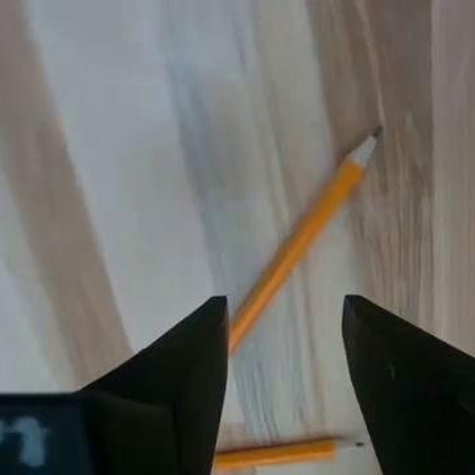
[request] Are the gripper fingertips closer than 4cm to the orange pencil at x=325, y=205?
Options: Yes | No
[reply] No
